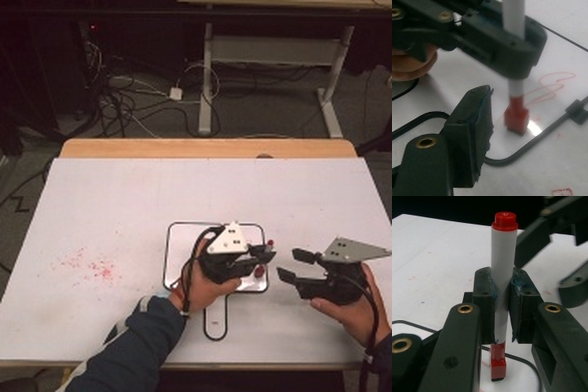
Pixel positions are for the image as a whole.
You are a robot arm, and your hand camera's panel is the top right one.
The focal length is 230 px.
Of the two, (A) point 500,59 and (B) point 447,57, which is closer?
(A) point 500,59

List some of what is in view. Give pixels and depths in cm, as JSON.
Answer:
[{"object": "red scribble", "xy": [555, 82], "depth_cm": 21.1}]

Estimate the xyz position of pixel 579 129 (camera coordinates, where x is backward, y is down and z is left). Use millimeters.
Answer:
(-176, 26, -73)

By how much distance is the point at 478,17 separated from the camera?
0.111 metres

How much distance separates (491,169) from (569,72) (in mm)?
122

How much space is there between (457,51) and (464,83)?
55 millimetres

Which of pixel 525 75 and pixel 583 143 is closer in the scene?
pixel 525 75

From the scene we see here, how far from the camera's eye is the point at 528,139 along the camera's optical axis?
0.174m

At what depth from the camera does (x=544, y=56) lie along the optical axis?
9.38 inches

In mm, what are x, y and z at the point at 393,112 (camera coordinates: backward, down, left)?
(-216, 13, 84)

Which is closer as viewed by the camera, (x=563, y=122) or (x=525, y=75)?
(x=525, y=75)

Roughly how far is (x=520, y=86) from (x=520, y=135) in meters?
0.060

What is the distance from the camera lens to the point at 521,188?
15.3 centimetres

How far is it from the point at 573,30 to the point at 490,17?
0.183 metres

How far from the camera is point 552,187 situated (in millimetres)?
150

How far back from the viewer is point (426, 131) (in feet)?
0.652

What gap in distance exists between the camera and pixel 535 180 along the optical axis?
15.5cm

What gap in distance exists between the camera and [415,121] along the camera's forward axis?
0.203 metres
